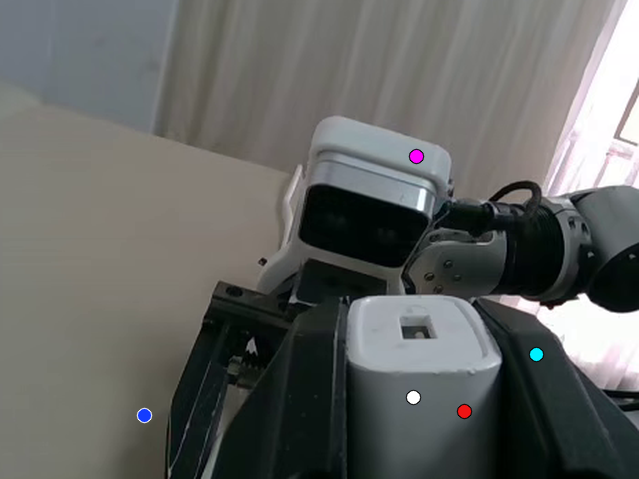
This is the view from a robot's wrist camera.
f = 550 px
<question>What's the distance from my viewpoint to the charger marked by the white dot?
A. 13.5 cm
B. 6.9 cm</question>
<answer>B</answer>
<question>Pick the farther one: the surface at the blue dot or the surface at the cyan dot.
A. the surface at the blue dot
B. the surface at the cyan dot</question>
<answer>A</answer>
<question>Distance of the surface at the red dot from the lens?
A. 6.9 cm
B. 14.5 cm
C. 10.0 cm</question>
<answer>A</answer>
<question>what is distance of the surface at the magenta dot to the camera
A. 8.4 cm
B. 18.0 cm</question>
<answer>B</answer>
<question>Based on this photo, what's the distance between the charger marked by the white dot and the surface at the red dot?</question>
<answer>0.7 cm</answer>
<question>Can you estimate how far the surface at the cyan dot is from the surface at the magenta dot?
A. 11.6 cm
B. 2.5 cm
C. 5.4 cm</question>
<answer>A</answer>
